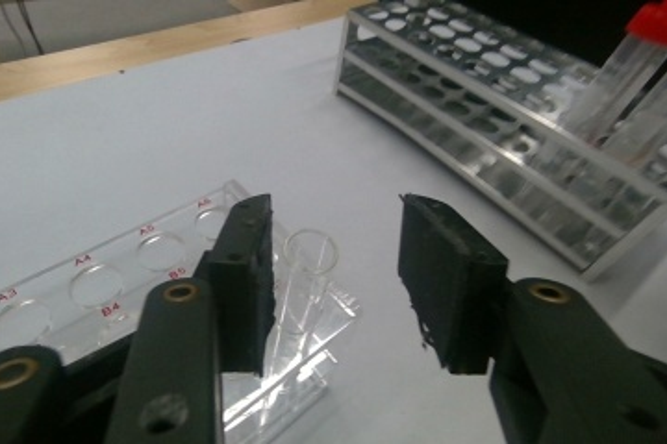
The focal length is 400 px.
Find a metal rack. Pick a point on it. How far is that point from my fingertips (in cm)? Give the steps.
Where the fingertips would meet: at (332, 229), depth ≈ 11.2 cm
Metal rack: at (469, 86), depth ≈ 25.6 cm
Ahead = object depth - fingertip depth = 25.6 - 11.2 = 14.4 cm
Right of the fingertips ≈ 10.1 cm
Down from the fingertips ≈ -8.9 cm
Straight-line distance = √(ahead² + right² + down²) = √(14.4² + 10.1² + (-8.9)²) = 19.7 cm
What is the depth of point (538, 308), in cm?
6.6
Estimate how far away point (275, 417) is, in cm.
17.7
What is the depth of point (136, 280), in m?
0.138
